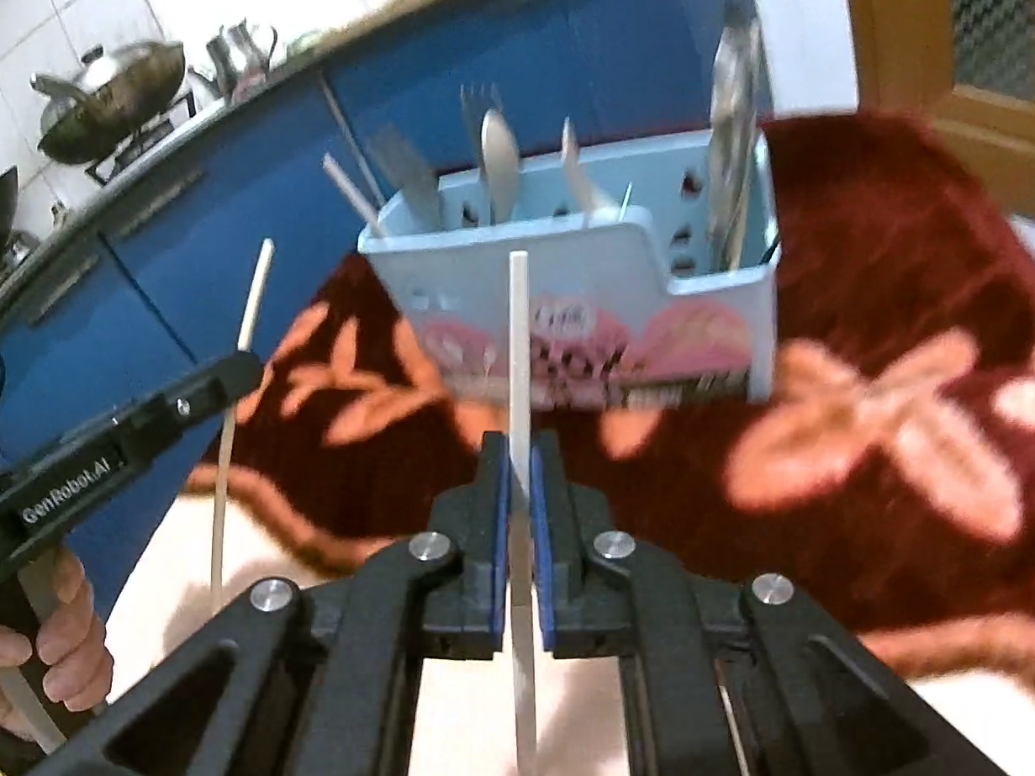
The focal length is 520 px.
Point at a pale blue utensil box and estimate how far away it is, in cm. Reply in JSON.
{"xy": [636, 324], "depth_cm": 21.7}
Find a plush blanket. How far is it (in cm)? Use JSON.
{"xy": [935, 472], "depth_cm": 15.4}
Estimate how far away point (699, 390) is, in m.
0.234
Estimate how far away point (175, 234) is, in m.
0.590
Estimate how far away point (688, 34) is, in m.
1.054
